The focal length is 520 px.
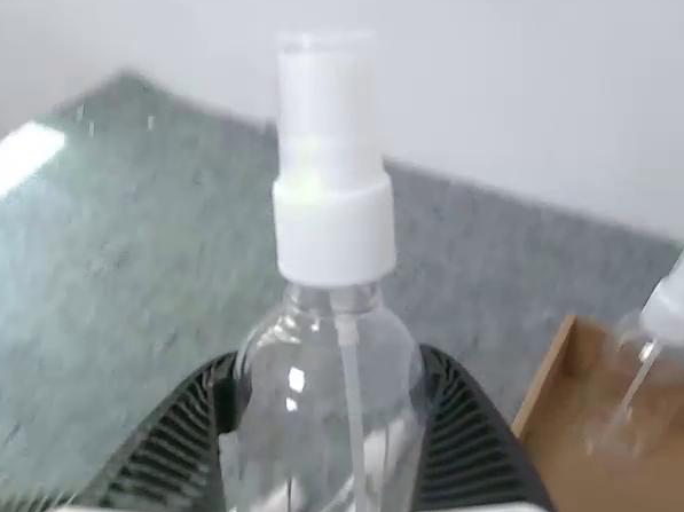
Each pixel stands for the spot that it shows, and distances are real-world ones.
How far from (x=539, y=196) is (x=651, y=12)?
0.147 m

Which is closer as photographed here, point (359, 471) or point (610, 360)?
point (359, 471)

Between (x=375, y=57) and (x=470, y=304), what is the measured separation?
0.211 meters

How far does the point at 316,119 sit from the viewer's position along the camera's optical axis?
0.288ft

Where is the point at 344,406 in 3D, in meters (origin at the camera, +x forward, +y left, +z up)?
(0.105, 0.000, -0.031)

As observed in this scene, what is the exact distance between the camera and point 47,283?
392 millimetres

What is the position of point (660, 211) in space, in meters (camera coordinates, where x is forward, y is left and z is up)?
(0.375, -0.232, 0.033)

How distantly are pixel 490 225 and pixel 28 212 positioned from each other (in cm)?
38.2

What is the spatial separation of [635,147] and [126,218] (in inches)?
15.23

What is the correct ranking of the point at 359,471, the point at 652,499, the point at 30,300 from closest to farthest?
the point at 359,471 < the point at 652,499 < the point at 30,300

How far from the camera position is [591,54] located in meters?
0.339

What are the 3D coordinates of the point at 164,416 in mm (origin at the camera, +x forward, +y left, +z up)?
(98, 34, -30)

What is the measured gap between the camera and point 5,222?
43.9 cm

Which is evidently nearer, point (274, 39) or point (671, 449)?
point (671, 449)

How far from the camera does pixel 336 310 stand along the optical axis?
102mm

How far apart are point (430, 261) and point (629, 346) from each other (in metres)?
0.142

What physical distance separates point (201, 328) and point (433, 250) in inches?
6.84

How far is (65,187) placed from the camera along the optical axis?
0.456 metres

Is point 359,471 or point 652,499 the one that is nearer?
point 359,471

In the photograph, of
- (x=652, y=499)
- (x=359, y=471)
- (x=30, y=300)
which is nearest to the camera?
(x=359, y=471)

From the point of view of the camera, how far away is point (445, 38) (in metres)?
0.378

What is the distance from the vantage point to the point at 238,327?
34.8cm

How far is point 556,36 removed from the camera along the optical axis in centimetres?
34.2
